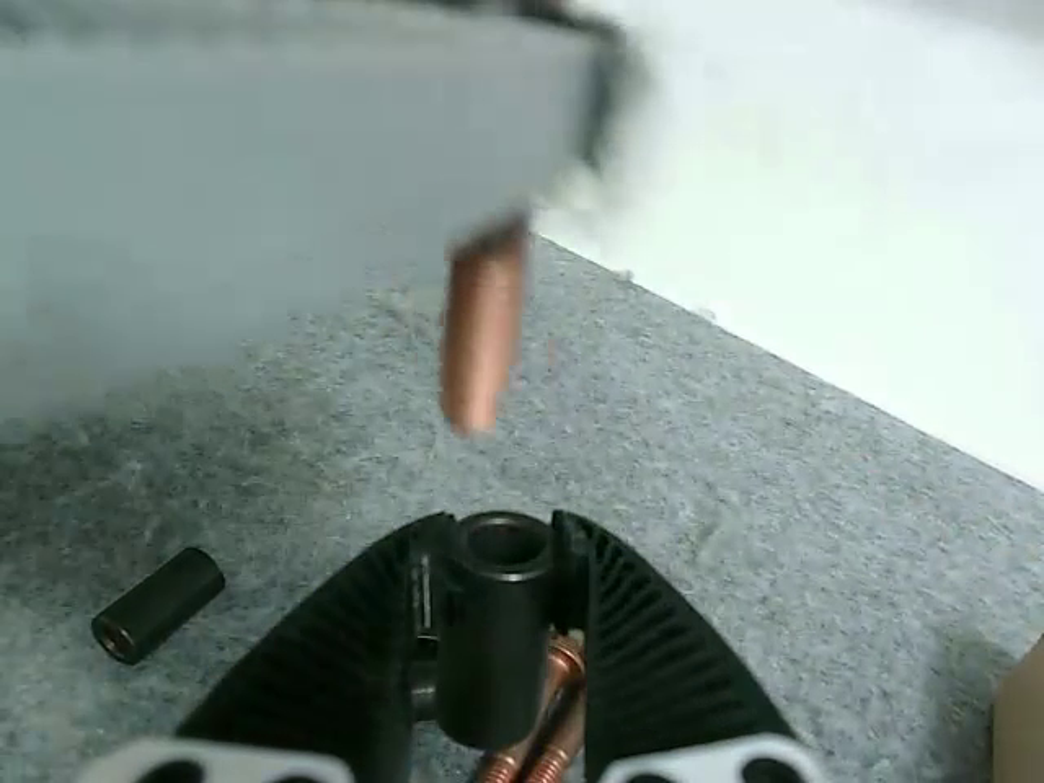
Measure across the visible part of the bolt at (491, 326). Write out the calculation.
Physical span ≈ 1.0 cm
Edge pixels: (442, 320), (520, 330)
Span in pixels = sqrt((520 - 442)^2 + (330 - 320)^2) = 79 px
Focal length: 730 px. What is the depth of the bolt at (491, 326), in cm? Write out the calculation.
Distance = focal length * physical span / span in pixels = 730 * 1.0 / 79 = 9.2 cm
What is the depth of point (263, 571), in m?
0.25
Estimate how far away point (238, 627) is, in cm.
23.1
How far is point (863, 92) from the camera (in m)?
0.40
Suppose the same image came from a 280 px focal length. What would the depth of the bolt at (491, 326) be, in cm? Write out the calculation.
Distance = focal length * physical span / span in pixels = 280 * 1.0 / 79 = 3.5 cm
